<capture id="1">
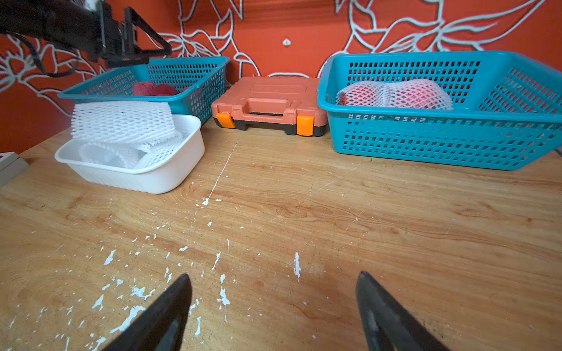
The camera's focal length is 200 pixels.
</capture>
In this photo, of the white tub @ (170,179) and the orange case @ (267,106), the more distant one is the orange case.
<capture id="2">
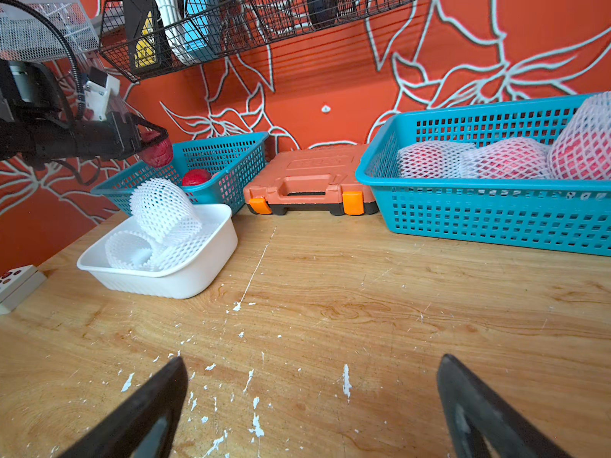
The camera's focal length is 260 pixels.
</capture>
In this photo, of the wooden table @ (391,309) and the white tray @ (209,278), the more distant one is the white tray.
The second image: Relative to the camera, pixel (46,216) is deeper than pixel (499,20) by 263 millimetres.
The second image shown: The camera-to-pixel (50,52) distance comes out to 565 millimetres.
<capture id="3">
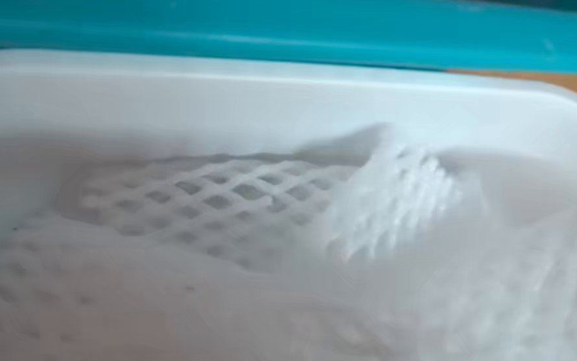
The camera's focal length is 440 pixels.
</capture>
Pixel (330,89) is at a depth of 102 millimetres.
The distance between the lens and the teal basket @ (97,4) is 61 millimetres.
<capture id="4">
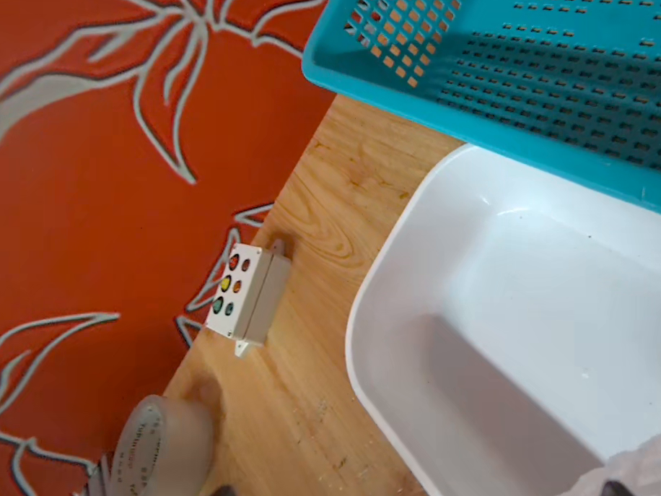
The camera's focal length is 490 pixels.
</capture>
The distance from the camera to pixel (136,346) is 621 millimetres.
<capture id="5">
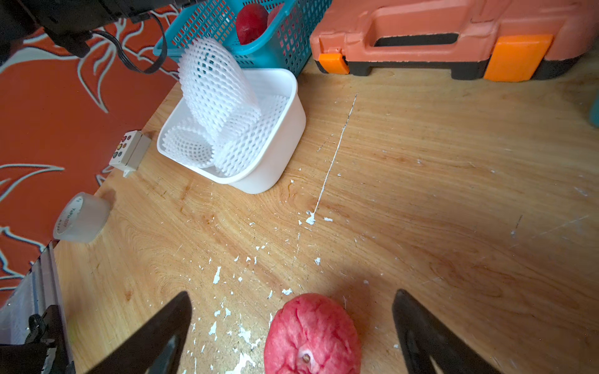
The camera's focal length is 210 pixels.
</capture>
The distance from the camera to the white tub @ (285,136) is 262 millimetres.
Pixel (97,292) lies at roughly 360 millimetres from the camera.
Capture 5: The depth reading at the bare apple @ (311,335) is 142 millimetres.
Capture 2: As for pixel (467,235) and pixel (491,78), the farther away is pixel (491,78).
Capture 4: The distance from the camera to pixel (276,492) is 406 millimetres.
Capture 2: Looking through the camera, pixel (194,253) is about 375 millimetres away.
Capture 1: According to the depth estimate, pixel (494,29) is 374 millimetres from the camera.
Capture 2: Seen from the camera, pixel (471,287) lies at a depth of 296 millimetres.
